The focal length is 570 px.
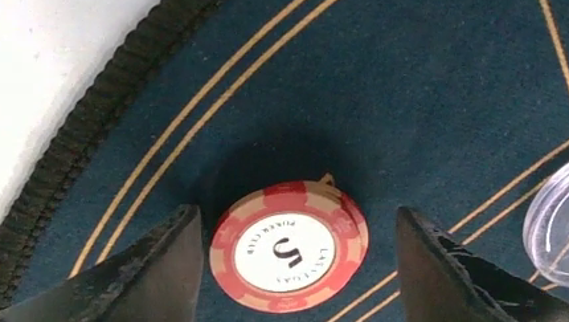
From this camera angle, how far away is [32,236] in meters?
0.15

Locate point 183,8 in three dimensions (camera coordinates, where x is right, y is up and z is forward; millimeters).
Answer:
(-22, 33, 125)

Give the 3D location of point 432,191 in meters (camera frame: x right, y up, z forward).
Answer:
(0.041, -0.008, 0.156)

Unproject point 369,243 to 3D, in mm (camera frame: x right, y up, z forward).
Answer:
(25, -23, 163)

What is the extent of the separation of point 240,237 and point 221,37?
0.164 feet

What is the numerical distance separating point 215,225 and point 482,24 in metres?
0.09

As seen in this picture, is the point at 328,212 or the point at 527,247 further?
the point at 527,247

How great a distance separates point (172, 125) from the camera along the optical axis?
0.14 meters

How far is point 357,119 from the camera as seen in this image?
0.14 metres

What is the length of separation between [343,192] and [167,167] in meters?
0.05

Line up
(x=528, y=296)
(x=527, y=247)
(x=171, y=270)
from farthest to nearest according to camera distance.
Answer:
(x=527, y=247) → (x=171, y=270) → (x=528, y=296)

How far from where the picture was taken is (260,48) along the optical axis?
0.13m

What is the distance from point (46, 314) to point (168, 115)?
0.07 meters

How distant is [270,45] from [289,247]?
5.2 cm

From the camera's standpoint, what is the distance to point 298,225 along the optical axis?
14.5 centimetres

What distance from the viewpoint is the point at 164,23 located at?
0.13 metres

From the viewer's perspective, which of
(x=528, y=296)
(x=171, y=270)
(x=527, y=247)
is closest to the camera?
(x=528, y=296)

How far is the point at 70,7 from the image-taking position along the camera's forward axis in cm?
12.4

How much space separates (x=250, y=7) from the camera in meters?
0.12

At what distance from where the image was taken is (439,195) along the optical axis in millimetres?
157

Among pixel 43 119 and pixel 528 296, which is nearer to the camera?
pixel 528 296

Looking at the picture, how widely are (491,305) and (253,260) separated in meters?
0.08

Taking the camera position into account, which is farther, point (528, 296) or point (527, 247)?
point (527, 247)
